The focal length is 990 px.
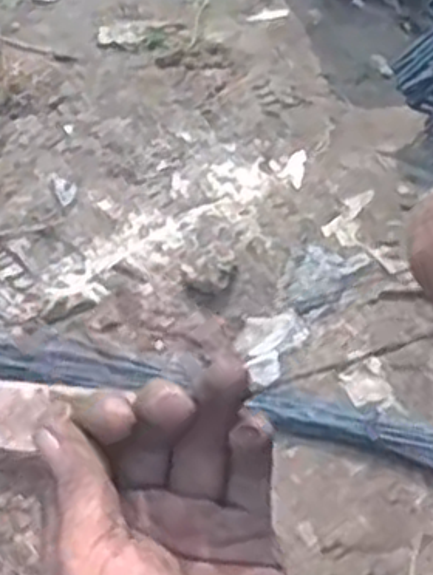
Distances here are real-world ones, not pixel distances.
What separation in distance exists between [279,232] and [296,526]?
10.85 inches

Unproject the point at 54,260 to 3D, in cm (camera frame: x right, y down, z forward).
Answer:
(-13.7, -2.4, 85.1)

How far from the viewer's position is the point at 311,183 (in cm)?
92.4

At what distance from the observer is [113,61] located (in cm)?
105.5

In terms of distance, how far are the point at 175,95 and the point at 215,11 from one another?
0.571 feet

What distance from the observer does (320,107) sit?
38.98 inches

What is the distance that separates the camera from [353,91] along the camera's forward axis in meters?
1.005

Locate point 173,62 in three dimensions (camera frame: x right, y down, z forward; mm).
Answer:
(-46, -243, 1046)

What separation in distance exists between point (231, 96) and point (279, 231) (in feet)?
0.653

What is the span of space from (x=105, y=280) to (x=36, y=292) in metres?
0.058

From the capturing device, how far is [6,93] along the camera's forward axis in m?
1.041

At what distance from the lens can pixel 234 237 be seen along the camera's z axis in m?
0.870

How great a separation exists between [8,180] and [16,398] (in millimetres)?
244

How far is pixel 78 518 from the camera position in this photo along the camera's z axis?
0.304m

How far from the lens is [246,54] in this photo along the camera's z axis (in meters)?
1.059

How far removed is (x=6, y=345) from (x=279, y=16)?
0.532m

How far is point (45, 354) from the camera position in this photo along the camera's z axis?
0.782 meters

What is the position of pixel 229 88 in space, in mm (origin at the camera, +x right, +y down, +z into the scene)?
(14, -208, 1019)
